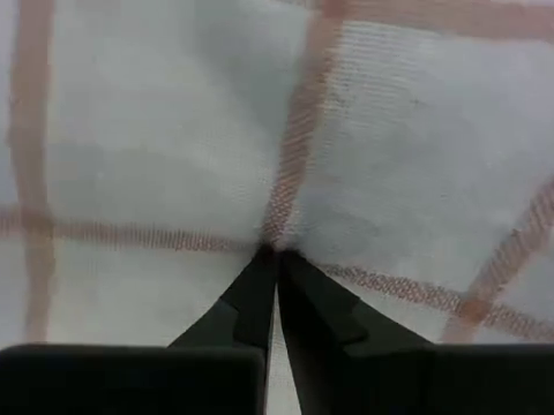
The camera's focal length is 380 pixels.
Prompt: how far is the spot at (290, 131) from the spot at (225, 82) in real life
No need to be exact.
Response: 20mm

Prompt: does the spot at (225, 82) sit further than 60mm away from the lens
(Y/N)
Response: Y

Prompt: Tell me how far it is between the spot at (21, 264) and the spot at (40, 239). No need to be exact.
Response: 12mm

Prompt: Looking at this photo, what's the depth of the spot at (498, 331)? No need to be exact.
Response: 113mm

